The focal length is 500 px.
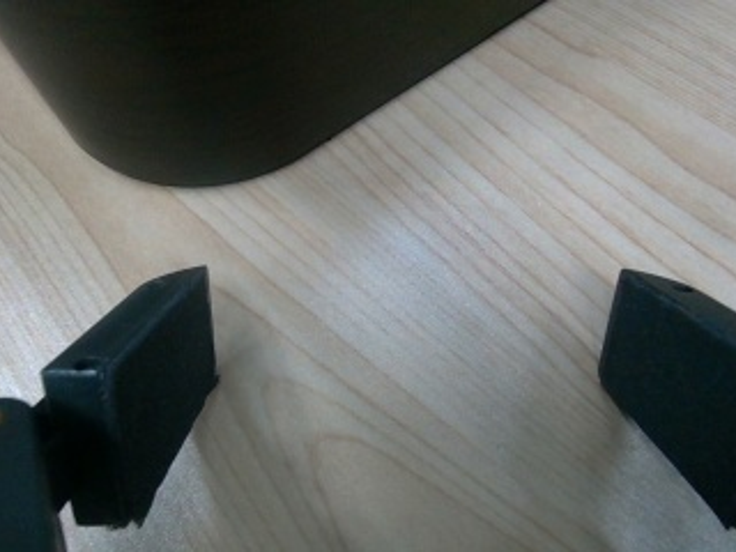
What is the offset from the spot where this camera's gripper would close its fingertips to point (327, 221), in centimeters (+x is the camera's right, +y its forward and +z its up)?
(-1.6, 0.5, 1.9)

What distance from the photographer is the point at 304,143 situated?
0.122m

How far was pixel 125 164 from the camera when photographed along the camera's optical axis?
118mm

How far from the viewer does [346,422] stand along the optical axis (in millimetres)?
96

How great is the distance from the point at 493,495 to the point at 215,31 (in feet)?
0.317

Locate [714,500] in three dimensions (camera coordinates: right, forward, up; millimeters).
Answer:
(46, 67, -30)

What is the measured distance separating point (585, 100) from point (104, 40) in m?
0.117

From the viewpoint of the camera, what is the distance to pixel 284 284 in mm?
110

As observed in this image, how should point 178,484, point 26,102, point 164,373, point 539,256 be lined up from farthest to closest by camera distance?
1. point 26,102
2. point 539,256
3. point 178,484
4. point 164,373

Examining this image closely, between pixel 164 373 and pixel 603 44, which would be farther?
pixel 603 44

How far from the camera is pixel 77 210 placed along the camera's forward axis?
0.390 feet

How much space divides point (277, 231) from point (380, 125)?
4.1 centimetres

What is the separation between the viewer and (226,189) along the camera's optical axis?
0.399ft

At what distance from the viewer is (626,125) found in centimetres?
13.3

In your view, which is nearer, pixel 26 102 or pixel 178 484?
pixel 178 484

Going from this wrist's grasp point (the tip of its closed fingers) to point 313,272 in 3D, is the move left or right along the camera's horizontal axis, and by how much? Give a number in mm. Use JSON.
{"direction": "left", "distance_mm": 19}

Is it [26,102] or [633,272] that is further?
[26,102]

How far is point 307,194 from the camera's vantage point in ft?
0.398

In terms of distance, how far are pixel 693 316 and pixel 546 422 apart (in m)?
0.036

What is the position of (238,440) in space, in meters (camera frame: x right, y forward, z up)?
(-0.025, 0.094, -0.031)

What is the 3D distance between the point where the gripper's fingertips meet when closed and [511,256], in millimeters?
28

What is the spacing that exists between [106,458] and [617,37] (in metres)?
0.167

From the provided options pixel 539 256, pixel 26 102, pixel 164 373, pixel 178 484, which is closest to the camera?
pixel 164 373

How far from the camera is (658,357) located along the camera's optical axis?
0.077 meters

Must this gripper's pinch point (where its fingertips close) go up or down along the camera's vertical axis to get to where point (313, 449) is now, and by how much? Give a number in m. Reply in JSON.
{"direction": "down", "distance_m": 0.026}

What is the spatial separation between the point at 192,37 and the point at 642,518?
116mm

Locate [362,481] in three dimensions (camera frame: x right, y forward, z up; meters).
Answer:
(-0.001, 0.091, -0.038)
